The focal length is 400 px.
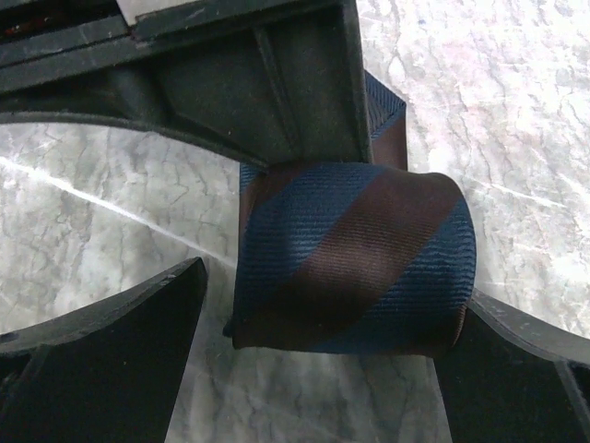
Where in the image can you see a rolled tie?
(353, 259)

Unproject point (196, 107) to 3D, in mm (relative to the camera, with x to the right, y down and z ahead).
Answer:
(-28, -33, 117)

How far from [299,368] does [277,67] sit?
0.103 metres

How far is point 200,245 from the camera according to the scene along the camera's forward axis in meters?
0.163

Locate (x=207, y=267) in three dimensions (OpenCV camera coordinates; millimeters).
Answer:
(-34, 18, 160)

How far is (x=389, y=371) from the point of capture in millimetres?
143

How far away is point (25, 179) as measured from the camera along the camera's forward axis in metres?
0.177

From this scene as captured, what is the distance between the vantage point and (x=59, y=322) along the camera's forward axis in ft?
0.296

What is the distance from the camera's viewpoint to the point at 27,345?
7.3cm

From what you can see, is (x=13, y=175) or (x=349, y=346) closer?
(x=349, y=346)

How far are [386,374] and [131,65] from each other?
0.418 feet

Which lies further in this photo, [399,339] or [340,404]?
[340,404]

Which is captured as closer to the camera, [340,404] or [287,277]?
[287,277]

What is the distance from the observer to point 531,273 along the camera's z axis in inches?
5.96

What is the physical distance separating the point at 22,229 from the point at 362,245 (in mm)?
144

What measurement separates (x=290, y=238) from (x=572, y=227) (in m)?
0.129

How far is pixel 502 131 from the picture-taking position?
0.172 metres

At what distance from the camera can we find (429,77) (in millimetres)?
184
